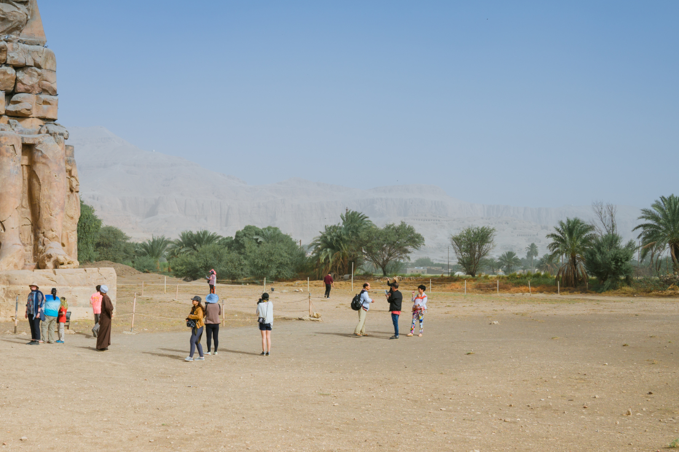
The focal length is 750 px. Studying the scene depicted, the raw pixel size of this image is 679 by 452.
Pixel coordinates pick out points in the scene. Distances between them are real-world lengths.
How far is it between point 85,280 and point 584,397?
43.7 ft

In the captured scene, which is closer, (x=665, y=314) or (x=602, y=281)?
(x=665, y=314)

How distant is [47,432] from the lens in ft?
27.7

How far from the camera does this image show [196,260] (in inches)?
2230

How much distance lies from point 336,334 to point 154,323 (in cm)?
552

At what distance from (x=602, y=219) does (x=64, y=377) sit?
53786mm

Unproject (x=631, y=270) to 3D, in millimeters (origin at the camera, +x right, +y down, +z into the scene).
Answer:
(17193, 2594, 47468)

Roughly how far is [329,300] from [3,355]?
23010mm

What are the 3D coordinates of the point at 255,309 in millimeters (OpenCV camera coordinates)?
(-3513, 3448, 30675)

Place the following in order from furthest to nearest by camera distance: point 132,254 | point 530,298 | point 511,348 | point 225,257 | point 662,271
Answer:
point 132,254
point 225,257
point 662,271
point 530,298
point 511,348

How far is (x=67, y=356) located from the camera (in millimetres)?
14244

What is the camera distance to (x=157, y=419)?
9.50 metres

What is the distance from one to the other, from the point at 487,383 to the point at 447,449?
502 cm

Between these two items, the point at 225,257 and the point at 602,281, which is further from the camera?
the point at 225,257

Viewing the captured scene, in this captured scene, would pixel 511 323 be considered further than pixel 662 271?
No

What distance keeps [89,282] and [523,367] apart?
38.1 ft

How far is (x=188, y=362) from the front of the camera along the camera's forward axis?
14814mm

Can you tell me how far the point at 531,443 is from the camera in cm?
905

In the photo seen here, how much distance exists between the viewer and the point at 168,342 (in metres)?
17.9

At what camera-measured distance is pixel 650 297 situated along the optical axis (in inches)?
1522

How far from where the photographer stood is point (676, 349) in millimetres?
18025

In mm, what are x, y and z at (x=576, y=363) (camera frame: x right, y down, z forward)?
(4670, 2743, 15845)

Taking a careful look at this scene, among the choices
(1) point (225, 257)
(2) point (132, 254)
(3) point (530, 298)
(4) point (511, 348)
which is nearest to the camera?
(4) point (511, 348)
